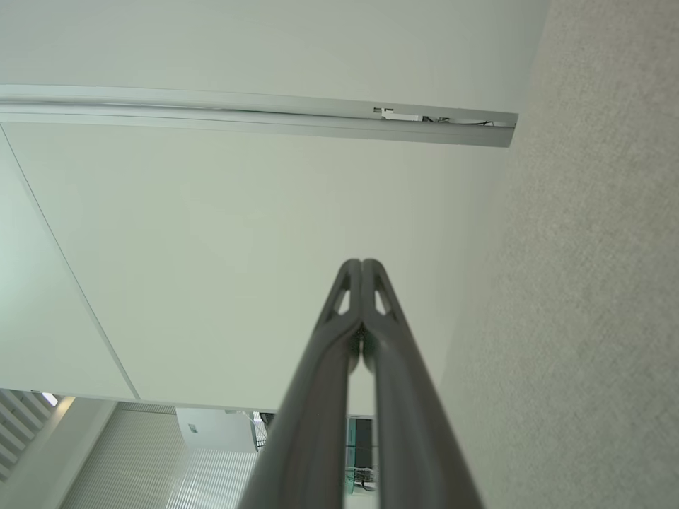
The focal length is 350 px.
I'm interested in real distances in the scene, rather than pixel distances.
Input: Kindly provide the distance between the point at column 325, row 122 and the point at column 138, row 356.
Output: 98.8 cm
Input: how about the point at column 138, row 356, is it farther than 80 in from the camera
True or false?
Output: False
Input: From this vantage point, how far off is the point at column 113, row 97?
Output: 68.5 cm
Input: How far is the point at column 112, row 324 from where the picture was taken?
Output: 105.9 cm
